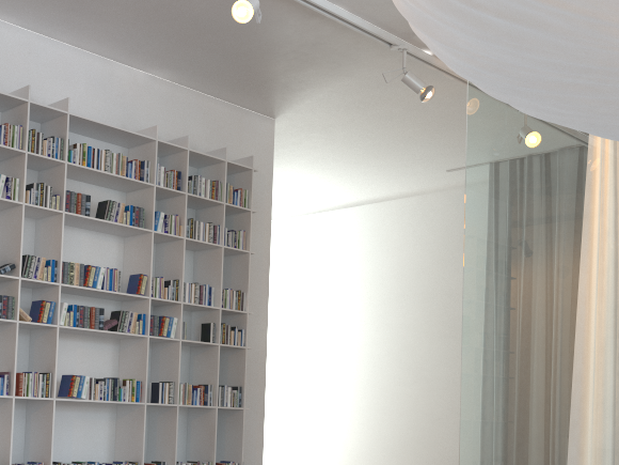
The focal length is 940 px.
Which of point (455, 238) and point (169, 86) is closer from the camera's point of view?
point (169, 86)

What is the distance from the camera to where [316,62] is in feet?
15.9

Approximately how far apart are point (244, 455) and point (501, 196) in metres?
2.81

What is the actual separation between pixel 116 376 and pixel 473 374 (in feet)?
7.50

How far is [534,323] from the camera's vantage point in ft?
9.16

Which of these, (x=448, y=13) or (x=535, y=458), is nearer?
(x=448, y=13)

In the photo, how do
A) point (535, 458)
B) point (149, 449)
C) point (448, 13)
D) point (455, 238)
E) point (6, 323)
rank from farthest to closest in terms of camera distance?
1. point (455, 238)
2. point (149, 449)
3. point (6, 323)
4. point (535, 458)
5. point (448, 13)

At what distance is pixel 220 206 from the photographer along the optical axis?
503cm

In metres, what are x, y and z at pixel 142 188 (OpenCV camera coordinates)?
(-0.83, -0.22, 4.72)

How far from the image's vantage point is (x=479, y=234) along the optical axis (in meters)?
2.97

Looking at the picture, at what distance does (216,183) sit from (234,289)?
1.91 feet

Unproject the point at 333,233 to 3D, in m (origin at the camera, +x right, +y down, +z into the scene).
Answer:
(0.19, 0.02, 7.80)

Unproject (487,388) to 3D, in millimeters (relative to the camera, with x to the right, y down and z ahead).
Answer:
(537, 470, 2851)

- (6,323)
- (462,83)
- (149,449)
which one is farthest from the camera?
(462,83)

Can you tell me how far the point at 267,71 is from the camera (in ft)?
16.3

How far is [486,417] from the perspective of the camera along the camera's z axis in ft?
9.30

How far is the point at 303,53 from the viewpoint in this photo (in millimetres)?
4740

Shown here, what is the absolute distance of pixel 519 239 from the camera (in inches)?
113

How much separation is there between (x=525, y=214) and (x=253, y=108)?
9.50 feet

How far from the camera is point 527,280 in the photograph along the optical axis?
283 centimetres

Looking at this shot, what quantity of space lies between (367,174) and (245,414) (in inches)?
90.2

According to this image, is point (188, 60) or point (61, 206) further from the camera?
point (188, 60)

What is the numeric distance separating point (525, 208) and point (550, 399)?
57cm
